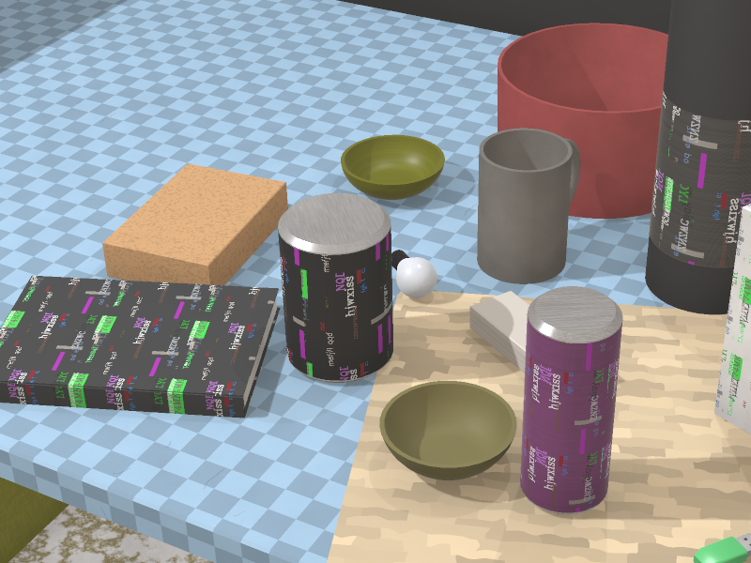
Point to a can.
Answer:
[337,286]

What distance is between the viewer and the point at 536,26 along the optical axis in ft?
4.663

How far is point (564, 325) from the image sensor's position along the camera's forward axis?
30.89 inches

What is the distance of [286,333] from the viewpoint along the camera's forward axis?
38.20 inches

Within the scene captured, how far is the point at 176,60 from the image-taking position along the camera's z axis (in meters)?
1.406

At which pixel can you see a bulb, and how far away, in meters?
[414, 275], 1.029 meters

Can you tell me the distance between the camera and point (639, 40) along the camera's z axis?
1.216 metres

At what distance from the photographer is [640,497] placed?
0.864 m

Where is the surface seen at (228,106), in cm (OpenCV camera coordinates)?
(-13.6, -16.2, 131.9)

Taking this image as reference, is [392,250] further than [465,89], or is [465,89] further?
[465,89]

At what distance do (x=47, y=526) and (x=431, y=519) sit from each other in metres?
1.272

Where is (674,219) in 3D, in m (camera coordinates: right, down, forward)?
(0.209, -0.044, 0.997)

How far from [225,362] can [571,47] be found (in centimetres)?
46.0

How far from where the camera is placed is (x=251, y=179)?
113.9 centimetres

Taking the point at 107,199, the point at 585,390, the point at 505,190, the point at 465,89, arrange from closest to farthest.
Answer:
1. the point at 585,390
2. the point at 505,190
3. the point at 107,199
4. the point at 465,89

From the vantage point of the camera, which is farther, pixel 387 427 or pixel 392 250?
pixel 392 250

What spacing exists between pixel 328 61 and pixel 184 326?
18.83 inches

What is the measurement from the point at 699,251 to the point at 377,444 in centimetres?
27.1

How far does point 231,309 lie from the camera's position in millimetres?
1011
